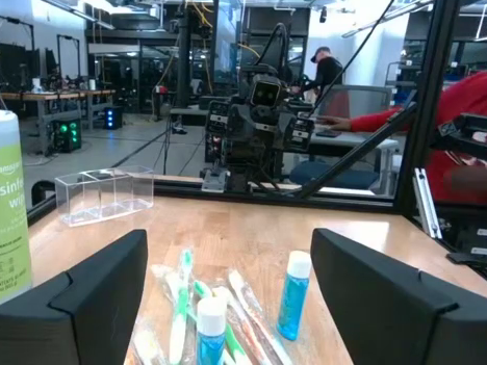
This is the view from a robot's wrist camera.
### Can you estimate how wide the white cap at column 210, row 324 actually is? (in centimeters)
2.0 centimeters

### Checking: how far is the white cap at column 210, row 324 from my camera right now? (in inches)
9.8 inches

